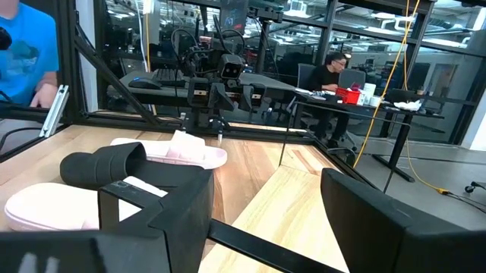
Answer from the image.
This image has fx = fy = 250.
- If the black slide @ 93,170 were turned to face away from the pink slide @ 184,151, which way would it face in the image, right or left?
= left
- Turn this picture through a full turn: is the black slide @ 93,170 then on the left or right of it?
= left
